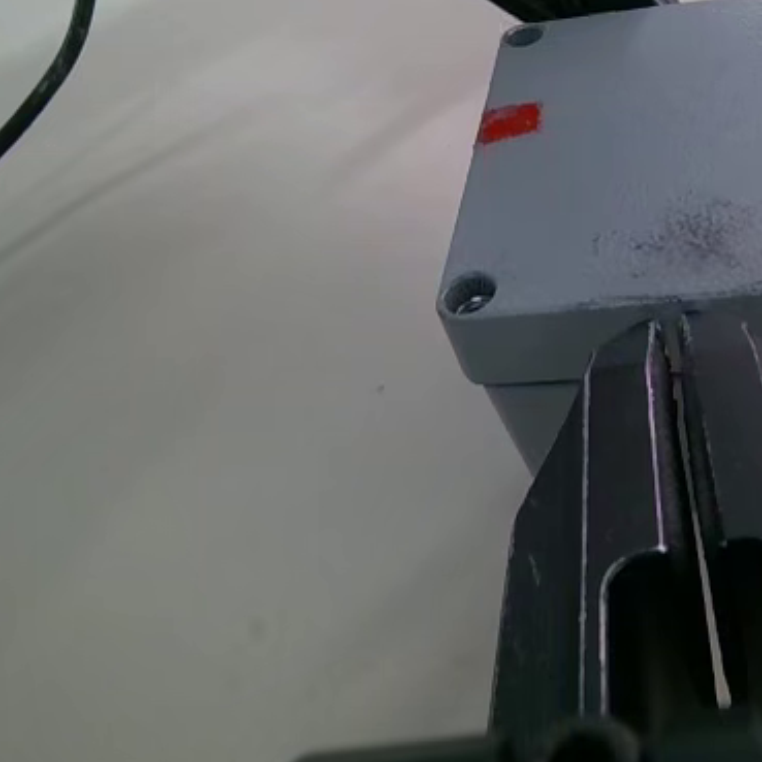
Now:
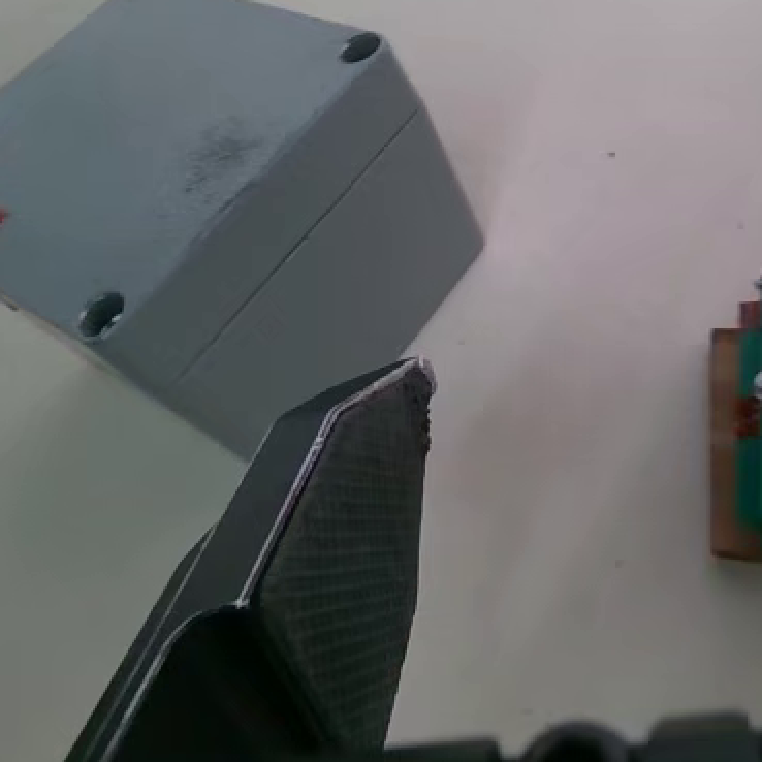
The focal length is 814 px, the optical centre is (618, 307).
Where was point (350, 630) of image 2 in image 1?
on the gripper
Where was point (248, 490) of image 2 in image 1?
on the gripper
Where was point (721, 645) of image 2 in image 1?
out of view
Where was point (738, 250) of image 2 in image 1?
out of view
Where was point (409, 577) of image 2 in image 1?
on the gripper
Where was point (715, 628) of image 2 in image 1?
out of view
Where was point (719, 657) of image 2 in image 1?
out of view
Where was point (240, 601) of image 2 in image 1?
on the gripper
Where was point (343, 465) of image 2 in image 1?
on the gripper
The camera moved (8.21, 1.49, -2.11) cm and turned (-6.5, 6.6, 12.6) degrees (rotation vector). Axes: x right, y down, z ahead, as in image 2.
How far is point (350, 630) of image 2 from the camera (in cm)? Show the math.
In image 1: it moves with the camera, so can't triangulate
Depth by eye ≈ 7.1 cm
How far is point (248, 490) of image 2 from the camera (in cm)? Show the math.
In image 1: it moves with the camera, so can't triangulate
Depth by eye ≈ 7.0 cm
